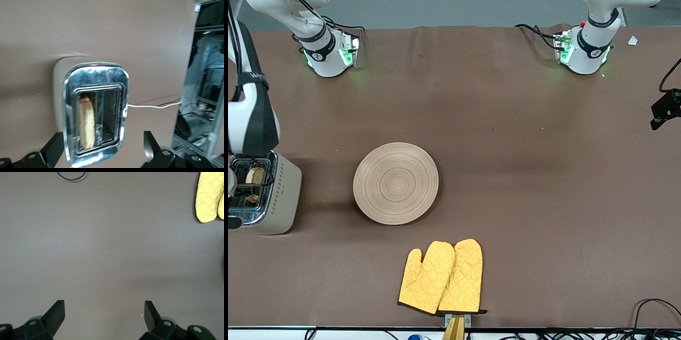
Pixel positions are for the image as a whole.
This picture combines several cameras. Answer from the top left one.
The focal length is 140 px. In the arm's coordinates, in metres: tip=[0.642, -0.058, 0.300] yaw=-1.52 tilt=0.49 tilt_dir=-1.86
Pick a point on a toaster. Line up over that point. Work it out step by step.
Toaster: pixel (94, 115)
Going straight down, the gripper lands at: (78, 100)
Gap right in the image ~ 0.032 m
Gap up in the image ~ -0.043 m
Image right, in the arm's axes = (cos(yaw), sin(yaw)) = (cos(-1.52), sin(-1.52)) = (0.051, -0.999)
Image up, in the arm's axes = (-sin(yaw), cos(yaw)) = (0.999, 0.051)
Move = gap right * image right + gap up * image up = 0.032 * (0.051, -0.999) + (-0.043) * (0.999, 0.051) = (-0.041, -0.034) m
New position = tip + move = (0.642, -0.058) + (-0.041, -0.034) = (0.601, -0.092) m
Distance to move = sqrt((-0.041)**2 + (-0.034)**2) = 0.053 m
Lined up already (within 0.02 m)? 0.053 >= 0.02, so no
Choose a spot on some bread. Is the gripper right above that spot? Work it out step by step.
Bread: pixel (86, 122)
Going straight down, the gripper lands at: (78, 100)
Gap right in the image ~ 0.011 m
Gap up in the image ~ -0.049 m
Image right, in the arm's axes = (cos(yaw), sin(yaw)) = (cos(-1.52), sin(-1.52)) = (0.051, -0.999)
Image up, in the arm's axes = (-sin(yaw), cos(yaw)) = (0.999, 0.051)
Move = gap right * image right + gap up * image up = 0.011 * (0.051, -0.999) + (-0.049) * (0.999, 0.051) = (-0.048, -0.013) m
New position = tip + move = (0.642, -0.058) + (-0.048, -0.013) = (0.594, -0.071) m
Distance to move = sqrt((-0.048)**2 + (-0.013)**2) = 0.050 m
Lined up (within 0.02 m)? 0.050 >= 0.02, so no
